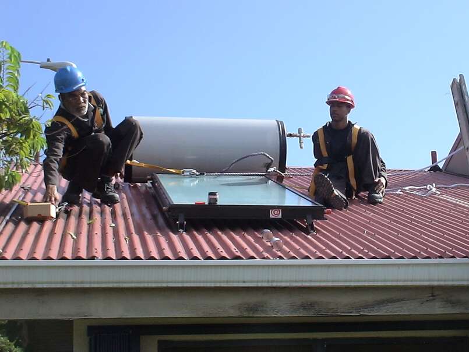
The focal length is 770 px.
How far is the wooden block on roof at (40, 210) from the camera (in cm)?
565.6
